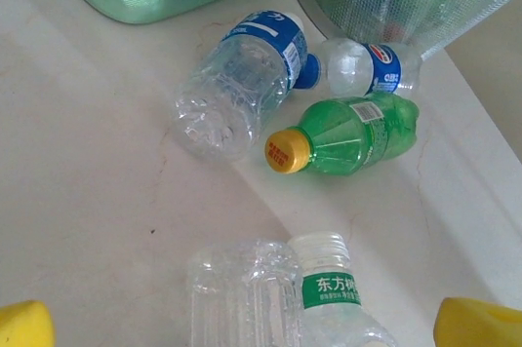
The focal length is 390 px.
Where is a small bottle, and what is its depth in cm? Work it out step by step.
Pixel: (341, 135)
Endpoints: (336, 99), (348, 174)
Size in pixels = sqrt((348 - 336)^2 + (174 - 99)^2) = 76 px
Physical size: about 5.7 cm
Depth = focal length * physical size / size in pixels = 390 * 5.7 / 76 = 29.2 cm
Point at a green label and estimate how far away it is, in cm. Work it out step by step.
Pixel: (335, 287)
Endpoints: (329, 272), (331, 302)
Size in pixels = sqrt((331 - 329)^2 + (302 - 272)^2) = 30 px
Physical size: about 1.7 cm
Depth = focal length * physical size / size in pixels = 390 * 1.7 / 30 = 22.1 cm
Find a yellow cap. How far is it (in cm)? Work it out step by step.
Pixel: (287, 150)
Endpoints: (265, 151), (310, 151)
Size in pixels = 310 - 265 = 45 px
Physical size: about 3.1 cm
Depth = focal length * physical size / size in pixels = 390 * 3.1 / 45 = 26.9 cm
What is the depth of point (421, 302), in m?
0.32
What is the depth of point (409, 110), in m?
0.33
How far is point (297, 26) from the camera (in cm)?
29.0
